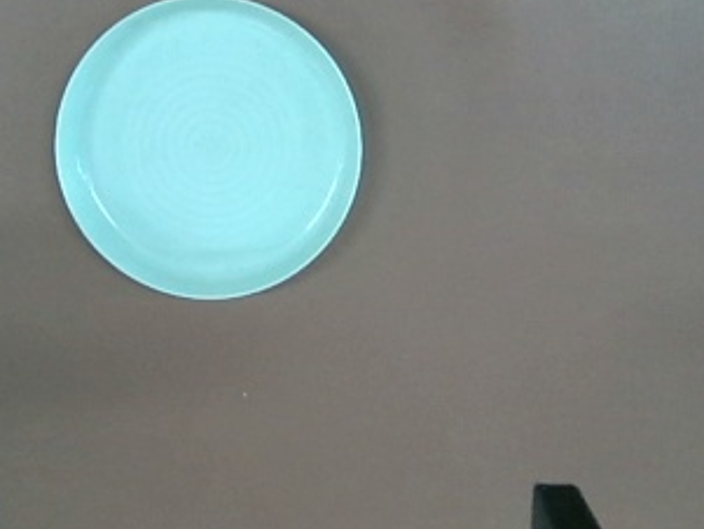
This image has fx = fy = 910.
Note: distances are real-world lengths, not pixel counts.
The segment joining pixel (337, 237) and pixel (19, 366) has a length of 8.7 inches.
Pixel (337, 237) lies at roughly 22.6 inches from the camera.
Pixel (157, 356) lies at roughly 23.1 inches from the camera.
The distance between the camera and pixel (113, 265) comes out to 22.2 inches.
